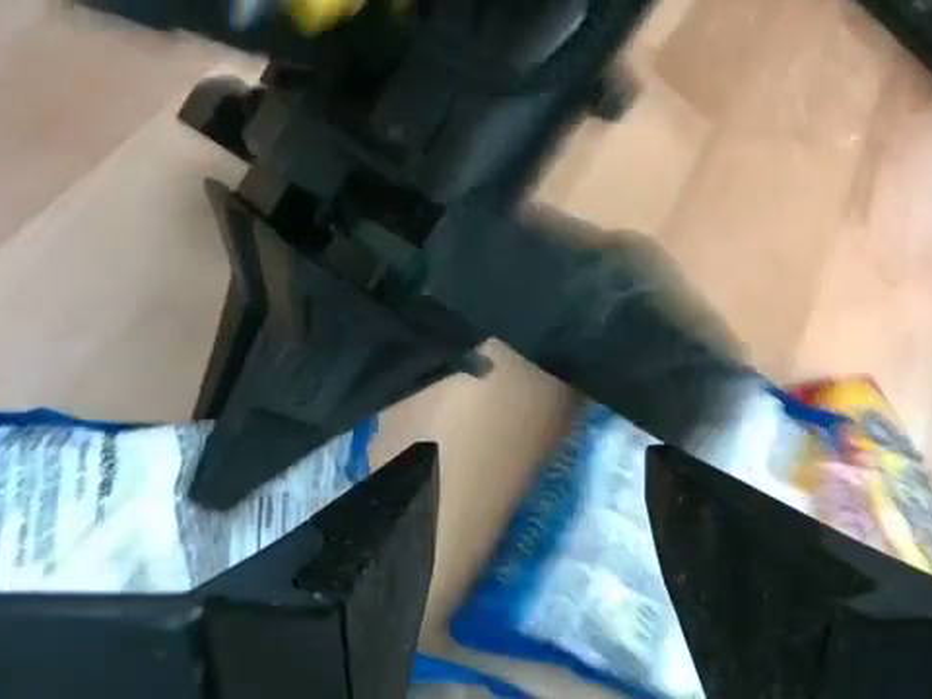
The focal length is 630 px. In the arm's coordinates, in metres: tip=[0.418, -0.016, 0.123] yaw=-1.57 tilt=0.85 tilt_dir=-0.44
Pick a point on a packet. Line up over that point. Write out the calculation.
Packet: at (74, 521)
Going straight down, the gripper lands at: (346, 543)
Offset right in the picture ~ -0.079 m
Offset up in the picture ~ -0.002 m
Picture right, in the arm's axes = (cos(yaw), sin(yaw)) = (cos(-1.57), sin(-1.57)) = (0.001, -1.000)
Picture up, in the arm's axes = (-sin(yaw), cos(yaw)) = (1.000, 0.001)
Move = offset right * picture right + offset up * picture up = -0.079 * (0.001, -1.000) + (-0.002) * (1.000, 0.001) = (-0.002, 0.079) m
Goal = tip + move = (0.418, -0.016) + (-0.002, 0.079) = (0.416, 0.063) m
Length of the move = sqrt((-0.002)**2 + 0.079**2) = 0.079 m
Lined up to begin with (within 0.02 m)? 0.079 >= 0.02, so no
